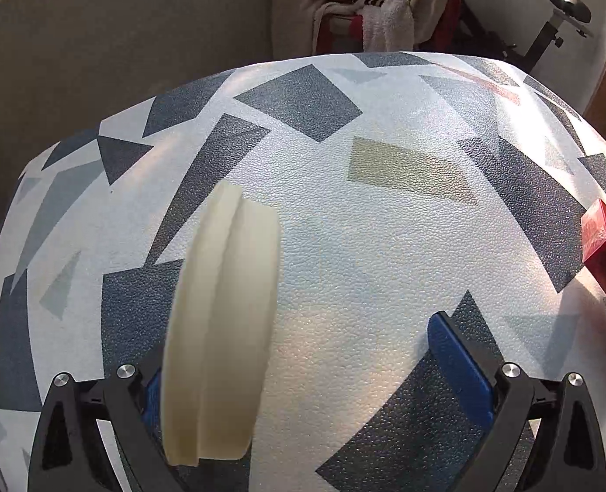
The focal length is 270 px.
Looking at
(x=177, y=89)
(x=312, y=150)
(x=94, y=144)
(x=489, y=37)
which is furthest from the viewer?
(x=489, y=37)

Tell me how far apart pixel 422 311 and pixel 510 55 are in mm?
1162

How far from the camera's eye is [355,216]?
0.147 m

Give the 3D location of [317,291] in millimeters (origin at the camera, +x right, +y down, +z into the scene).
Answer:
(7, 22, 126)

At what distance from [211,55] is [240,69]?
717 mm

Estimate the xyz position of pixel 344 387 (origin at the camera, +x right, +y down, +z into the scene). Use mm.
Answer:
(17, 60, 102)

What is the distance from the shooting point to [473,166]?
163 millimetres

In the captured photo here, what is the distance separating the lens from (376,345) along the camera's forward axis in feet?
0.362

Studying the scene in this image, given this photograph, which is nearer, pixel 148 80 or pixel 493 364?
pixel 493 364

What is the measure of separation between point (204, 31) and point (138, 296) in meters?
0.969

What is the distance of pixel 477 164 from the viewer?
0.164 m

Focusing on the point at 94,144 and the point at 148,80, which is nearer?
the point at 94,144

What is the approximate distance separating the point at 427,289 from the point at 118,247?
18.8cm

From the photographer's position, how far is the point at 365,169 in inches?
6.54

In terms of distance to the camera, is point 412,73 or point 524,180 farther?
point 412,73

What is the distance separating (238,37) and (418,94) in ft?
2.975

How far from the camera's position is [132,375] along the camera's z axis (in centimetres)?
6.6

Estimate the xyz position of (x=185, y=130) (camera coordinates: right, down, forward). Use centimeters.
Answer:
(-10.8, -10.4, 21.2)

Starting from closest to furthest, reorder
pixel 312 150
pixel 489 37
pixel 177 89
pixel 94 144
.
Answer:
pixel 312 150 → pixel 94 144 → pixel 177 89 → pixel 489 37

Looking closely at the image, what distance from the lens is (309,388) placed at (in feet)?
0.339

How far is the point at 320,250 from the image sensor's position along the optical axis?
138 millimetres

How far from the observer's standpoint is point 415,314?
116 millimetres

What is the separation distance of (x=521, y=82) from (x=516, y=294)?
0.405 meters
